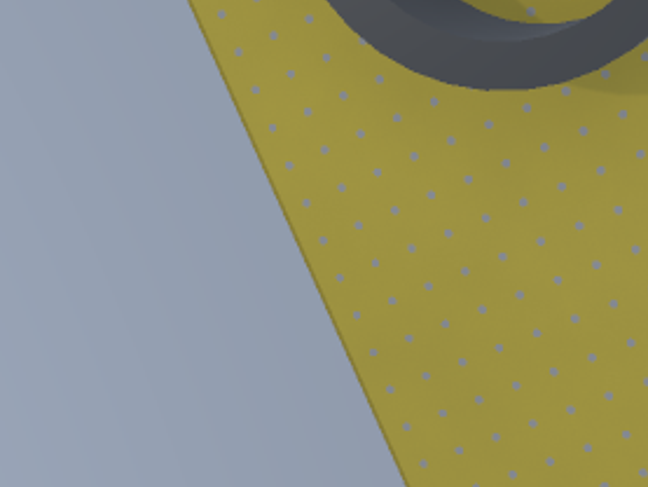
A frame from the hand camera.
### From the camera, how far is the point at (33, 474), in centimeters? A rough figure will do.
Approximately 65 centimeters.

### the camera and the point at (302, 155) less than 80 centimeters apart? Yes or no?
Yes.

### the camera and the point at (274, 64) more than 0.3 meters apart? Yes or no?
Yes.

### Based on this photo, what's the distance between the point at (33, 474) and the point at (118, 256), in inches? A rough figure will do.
Approximately 6 inches.

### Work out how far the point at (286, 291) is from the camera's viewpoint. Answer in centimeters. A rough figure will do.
Approximately 93 centimeters.

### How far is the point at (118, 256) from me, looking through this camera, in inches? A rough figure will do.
Approximately 31 inches.

